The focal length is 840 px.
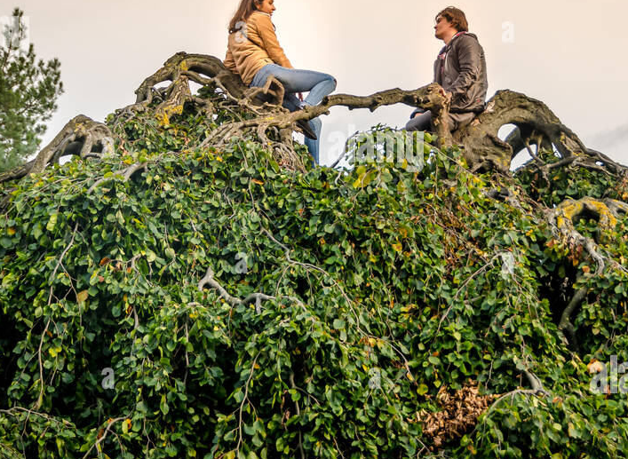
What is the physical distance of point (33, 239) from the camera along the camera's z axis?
507 cm

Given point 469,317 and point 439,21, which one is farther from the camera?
point 439,21

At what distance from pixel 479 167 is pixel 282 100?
68.5 inches

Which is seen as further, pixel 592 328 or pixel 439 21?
pixel 439 21

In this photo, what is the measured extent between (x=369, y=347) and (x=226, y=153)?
1.72 metres

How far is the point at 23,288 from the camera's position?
16.0 feet

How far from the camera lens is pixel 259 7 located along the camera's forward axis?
6864mm

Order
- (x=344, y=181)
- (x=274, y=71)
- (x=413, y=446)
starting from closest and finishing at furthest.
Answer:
(x=413, y=446)
(x=344, y=181)
(x=274, y=71)

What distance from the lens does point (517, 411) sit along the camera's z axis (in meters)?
4.00

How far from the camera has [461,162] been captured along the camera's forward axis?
5.73 m

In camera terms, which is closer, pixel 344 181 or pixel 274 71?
pixel 344 181

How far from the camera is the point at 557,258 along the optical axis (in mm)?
5362

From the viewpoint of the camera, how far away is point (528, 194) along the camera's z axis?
23.8 feet

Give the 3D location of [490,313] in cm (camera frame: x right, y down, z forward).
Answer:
(103, 49, 485)

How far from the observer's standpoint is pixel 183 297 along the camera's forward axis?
4.64 metres

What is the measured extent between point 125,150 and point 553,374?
3.34m

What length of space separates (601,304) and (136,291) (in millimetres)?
2723

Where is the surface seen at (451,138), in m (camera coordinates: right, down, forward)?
(1.21, -0.80, 7.28)

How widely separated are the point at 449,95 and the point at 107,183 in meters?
3.34

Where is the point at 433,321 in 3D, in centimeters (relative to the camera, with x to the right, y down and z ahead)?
(71, 55, 498)

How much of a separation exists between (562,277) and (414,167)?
1273 mm

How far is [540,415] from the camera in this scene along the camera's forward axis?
3.94 metres

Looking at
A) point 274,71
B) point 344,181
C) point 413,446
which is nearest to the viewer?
point 413,446
